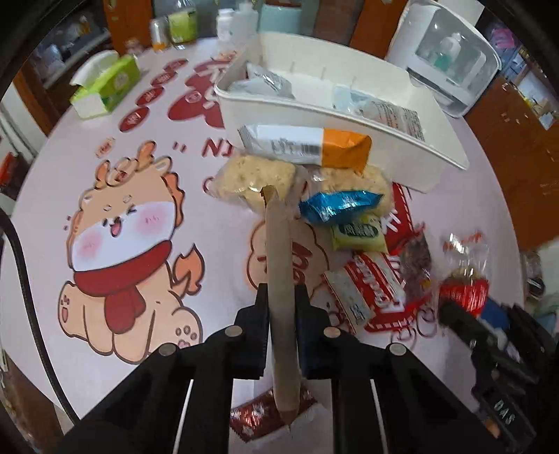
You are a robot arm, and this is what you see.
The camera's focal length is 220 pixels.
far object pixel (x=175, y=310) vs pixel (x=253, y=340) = Pixel (x=175, y=310).
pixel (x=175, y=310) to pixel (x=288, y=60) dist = 425 millimeters.
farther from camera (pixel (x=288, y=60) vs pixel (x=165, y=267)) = Pixel (x=288, y=60).
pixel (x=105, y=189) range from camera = 208 millimeters.
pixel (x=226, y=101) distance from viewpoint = 168 millimeters.
